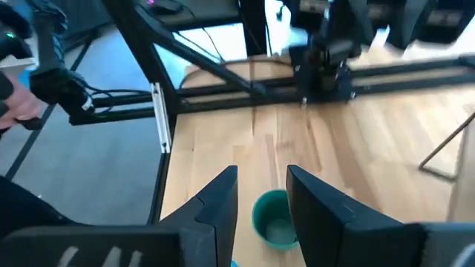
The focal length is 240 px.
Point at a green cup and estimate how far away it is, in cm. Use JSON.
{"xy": [272, 225], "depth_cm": 42.2}
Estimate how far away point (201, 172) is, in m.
0.503
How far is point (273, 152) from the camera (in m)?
0.507
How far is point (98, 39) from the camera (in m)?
2.623
